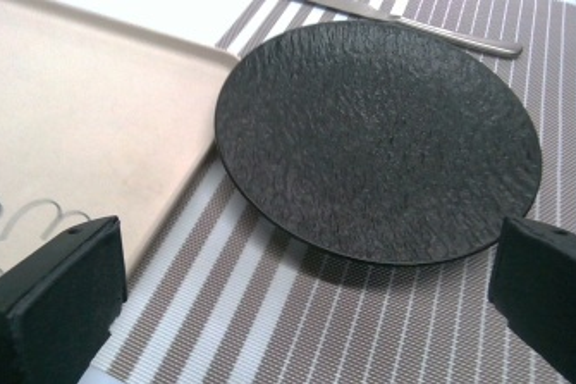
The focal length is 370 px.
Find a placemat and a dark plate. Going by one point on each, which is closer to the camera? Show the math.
Placemat: at (262, 326), depth ≈ 19.4 cm
Dark plate: at (377, 135), depth ≈ 25.3 cm
Depths: 19.4 < 25.3
Closer to the camera: placemat
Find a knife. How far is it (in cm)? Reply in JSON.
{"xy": [497, 47], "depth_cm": 31.5}
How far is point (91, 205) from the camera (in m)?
0.228
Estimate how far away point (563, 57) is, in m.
0.319
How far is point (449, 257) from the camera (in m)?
0.195
